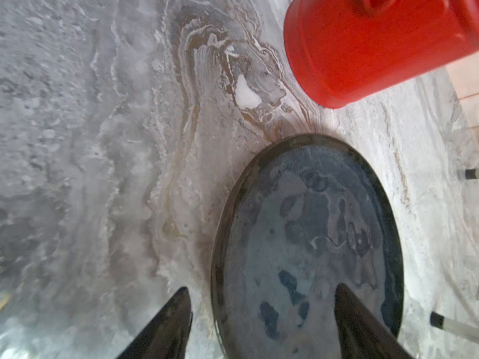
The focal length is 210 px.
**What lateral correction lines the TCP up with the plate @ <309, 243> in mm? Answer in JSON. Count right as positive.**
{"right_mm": 36}

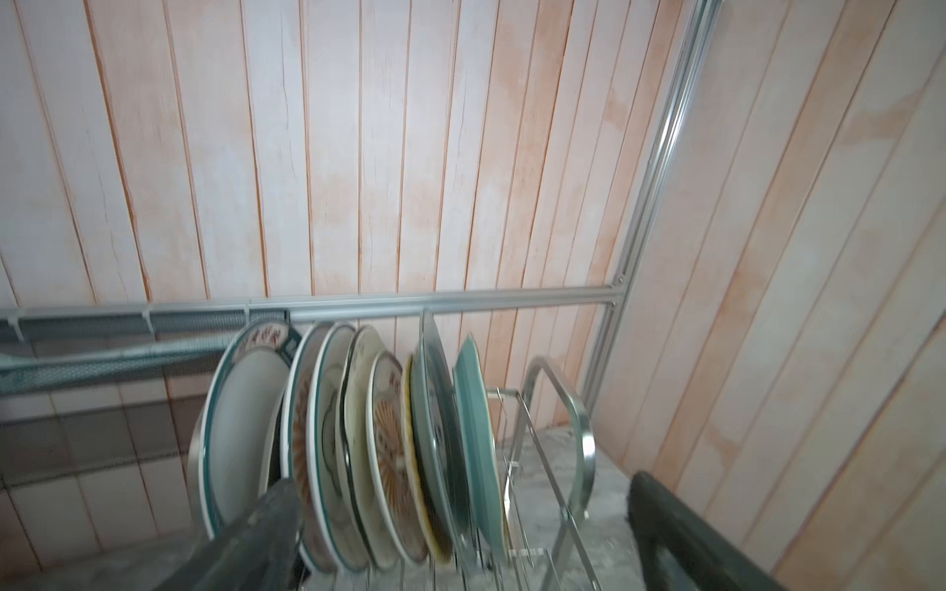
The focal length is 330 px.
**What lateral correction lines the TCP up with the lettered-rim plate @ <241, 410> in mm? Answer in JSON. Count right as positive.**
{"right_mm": -171}

